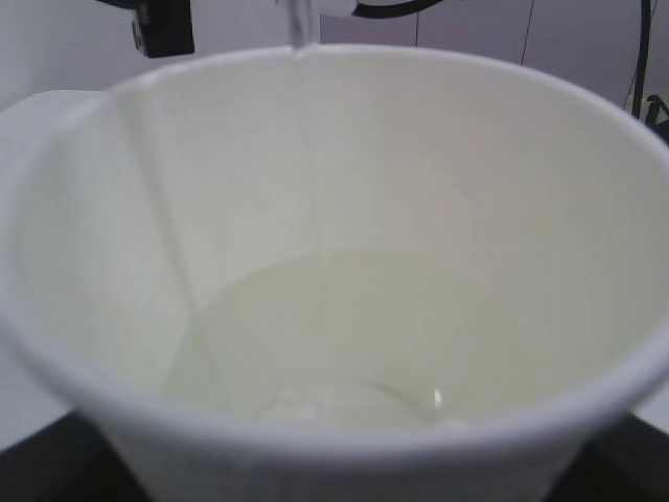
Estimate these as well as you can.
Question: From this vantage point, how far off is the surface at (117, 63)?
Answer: About 640 millimeters.

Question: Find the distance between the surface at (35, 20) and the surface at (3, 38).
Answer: The distance is about 39 millimeters.

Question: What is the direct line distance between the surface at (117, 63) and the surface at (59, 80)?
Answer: I'd say 70 millimeters.

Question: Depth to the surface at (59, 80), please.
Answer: The depth is 616 millimeters.

